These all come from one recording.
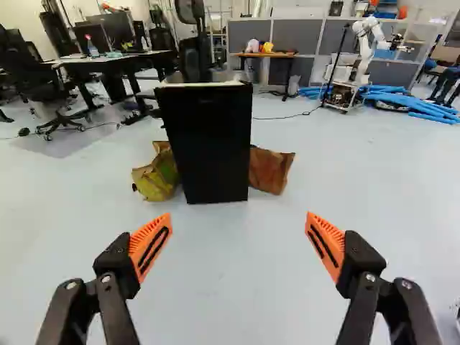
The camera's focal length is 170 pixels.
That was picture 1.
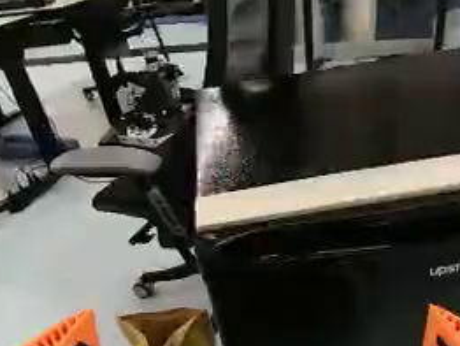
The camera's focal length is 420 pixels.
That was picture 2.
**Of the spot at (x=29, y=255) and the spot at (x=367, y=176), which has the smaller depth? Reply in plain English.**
Of the spot at (x=29, y=255) and the spot at (x=367, y=176), the one in front from the camera's view is the spot at (x=367, y=176).

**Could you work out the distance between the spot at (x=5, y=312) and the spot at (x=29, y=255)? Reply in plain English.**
The distance from the spot at (x=5, y=312) to the spot at (x=29, y=255) is 0.32m.

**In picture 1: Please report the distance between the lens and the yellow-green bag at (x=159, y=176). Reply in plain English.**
Relative to the camera, the yellow-green bag at (x=159, y=176) sits at a depth of 1.29m.

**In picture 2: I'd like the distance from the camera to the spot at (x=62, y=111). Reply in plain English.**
Measured from the camera, the spot at (x=62, y=111) is 3.33m away.

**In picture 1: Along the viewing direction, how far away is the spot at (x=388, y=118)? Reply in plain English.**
From where the picture was taken, the spot at (x=388, y=118) is about 2.55m away.

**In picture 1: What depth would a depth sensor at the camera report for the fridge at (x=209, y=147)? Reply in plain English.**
The distance from the camera to the fridge at (x=209, y=147) is 0.99m.

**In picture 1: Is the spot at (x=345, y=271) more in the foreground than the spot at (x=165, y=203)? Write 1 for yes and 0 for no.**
1

